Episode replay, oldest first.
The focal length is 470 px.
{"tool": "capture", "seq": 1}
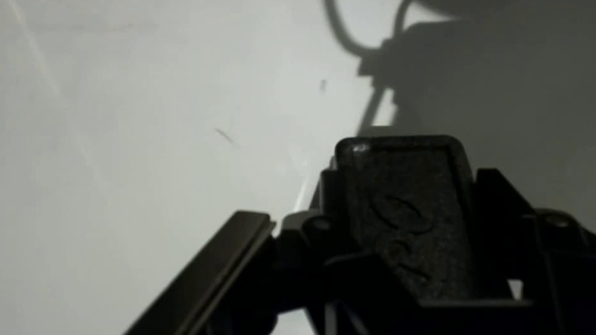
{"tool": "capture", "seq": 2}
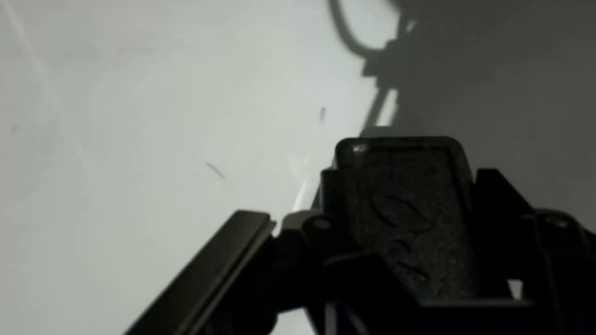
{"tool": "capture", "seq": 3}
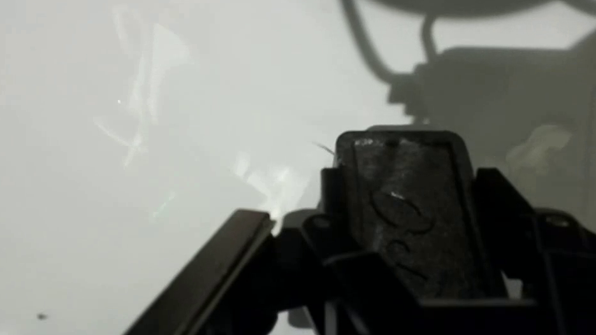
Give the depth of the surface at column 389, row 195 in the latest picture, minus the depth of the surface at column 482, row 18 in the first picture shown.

-18.3 cm.

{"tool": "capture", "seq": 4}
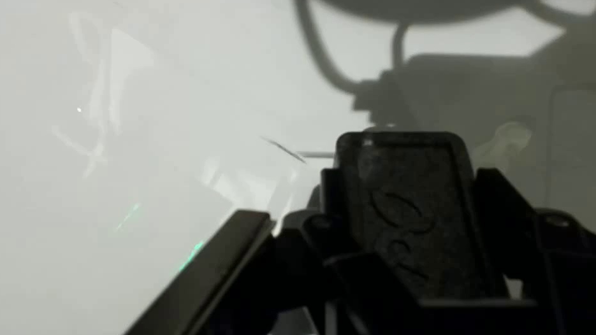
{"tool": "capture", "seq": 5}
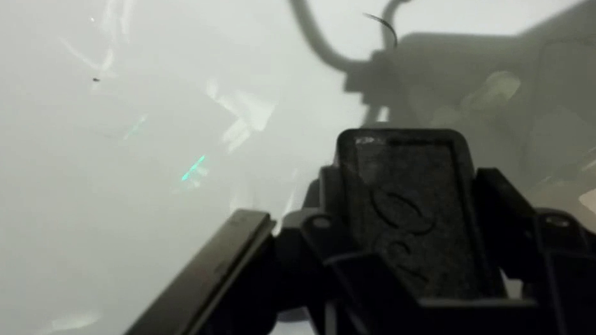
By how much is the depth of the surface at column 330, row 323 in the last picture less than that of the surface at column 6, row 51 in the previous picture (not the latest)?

40.5 cm.

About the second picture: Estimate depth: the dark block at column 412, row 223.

14.9 cm.

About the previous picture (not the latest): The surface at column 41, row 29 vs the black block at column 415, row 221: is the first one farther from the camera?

Yes.

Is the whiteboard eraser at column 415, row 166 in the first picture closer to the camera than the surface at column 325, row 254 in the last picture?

No.

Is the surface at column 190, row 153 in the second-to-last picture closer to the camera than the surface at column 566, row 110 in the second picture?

No.

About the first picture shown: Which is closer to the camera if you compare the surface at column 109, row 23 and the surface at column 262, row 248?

The surface at column 262, row 248.

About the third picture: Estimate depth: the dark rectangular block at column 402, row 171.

16.2 cm.

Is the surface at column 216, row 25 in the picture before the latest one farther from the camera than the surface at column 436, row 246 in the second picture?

Yes.

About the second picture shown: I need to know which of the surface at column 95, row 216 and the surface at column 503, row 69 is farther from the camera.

The surface at column 503, row 69.

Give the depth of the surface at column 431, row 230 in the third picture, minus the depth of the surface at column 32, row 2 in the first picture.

-17.1 cm.

